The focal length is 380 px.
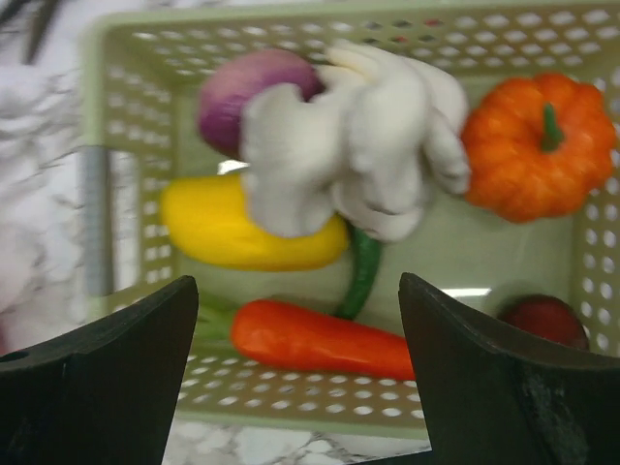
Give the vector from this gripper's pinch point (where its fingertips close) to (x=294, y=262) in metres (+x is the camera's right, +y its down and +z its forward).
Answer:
(-0.004, -0.004, 0.073)

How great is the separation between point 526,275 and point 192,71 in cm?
25.4

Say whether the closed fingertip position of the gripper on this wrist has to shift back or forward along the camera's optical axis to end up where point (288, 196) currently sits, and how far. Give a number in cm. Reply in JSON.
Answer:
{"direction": "forward", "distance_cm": 2.0}

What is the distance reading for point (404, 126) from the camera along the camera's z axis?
0.154 meters

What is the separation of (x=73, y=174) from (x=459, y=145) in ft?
0.900

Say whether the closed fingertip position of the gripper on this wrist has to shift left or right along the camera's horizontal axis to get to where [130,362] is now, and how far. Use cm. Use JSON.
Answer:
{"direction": "left", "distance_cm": 4.0}

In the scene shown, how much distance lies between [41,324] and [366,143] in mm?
301

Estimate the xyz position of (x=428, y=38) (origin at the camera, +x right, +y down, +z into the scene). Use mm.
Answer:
(60, -102, 196)

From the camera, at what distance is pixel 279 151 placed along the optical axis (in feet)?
0.523

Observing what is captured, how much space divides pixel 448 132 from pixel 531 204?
66mm

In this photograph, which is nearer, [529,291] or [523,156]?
[523,156]

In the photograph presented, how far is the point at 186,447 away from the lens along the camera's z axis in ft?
0.956

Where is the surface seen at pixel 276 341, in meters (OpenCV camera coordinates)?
(-0.022, 0.064, 0.229)

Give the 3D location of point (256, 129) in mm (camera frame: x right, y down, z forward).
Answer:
(-23, -43, 154)

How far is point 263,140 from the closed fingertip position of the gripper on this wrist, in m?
0.060

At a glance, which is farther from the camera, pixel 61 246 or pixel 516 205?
pixel 61 246

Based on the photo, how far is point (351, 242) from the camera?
25.7 centimetres

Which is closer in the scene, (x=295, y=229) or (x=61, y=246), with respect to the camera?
(x=295, y=229)

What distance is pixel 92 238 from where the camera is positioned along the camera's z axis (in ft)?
0.648

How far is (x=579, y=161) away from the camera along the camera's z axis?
191 mm

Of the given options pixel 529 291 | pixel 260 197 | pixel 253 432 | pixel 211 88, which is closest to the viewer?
pixel 260 197

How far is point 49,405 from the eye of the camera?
66 mm

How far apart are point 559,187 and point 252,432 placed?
0.260 meters

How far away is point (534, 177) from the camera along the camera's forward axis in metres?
0.195

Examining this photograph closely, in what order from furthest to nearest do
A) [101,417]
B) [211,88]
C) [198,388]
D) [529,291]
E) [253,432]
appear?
[253,432] → [529,291] → [198,388] → [211,88] → [101,417]

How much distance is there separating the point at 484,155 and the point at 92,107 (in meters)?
0.205

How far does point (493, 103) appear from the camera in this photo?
204mm
